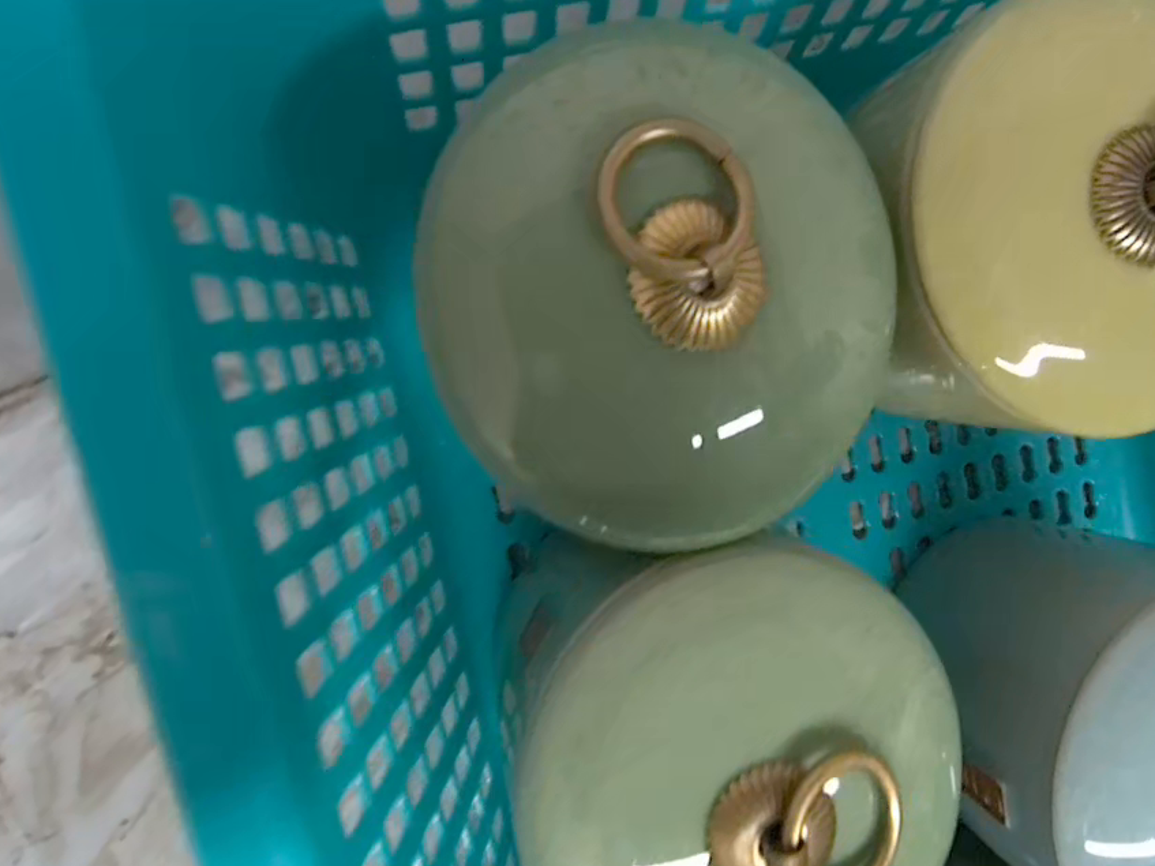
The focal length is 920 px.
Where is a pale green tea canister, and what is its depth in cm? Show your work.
Location: (727, 694)
Edge pixels: (513, 784), (959, 784)
Size in the image = 959 − 513 = 446 px
Real size ≈ 7.7 cm
Distance = focal length × real size ÷ size in the image = 920 × 7.7 ÷ 446 = 15.9 cm
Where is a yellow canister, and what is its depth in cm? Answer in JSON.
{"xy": [1072, 149], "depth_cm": 15.9}
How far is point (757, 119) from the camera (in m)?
0.144
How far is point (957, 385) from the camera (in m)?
0.170
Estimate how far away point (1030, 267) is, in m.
0.159
